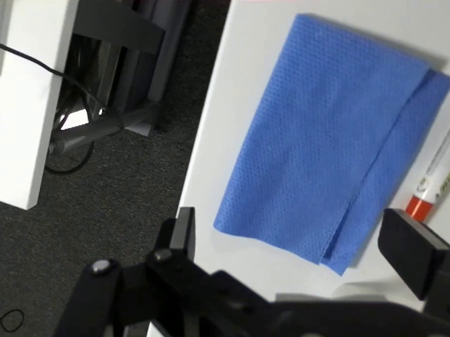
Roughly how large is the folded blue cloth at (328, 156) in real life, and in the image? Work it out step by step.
Physical size ~ 19.1 cm
Edges: (289, 251), (377, 41)
Size in pixels = sqrt((377 - 289)**2 + (251 - 41)**2) = 228 px
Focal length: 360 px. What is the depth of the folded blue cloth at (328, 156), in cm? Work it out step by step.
Depth = focal length * physical size / size in pixels = 360 * 19.1 / 228 = 30.2 cm
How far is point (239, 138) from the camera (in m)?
0.321
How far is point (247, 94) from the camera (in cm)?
30.9
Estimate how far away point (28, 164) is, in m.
0.520
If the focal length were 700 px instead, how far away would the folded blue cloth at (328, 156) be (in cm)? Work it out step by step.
Depth = focal length * physical size / size in pixels = 700 * 19.1 / 228 = 58.6 cm
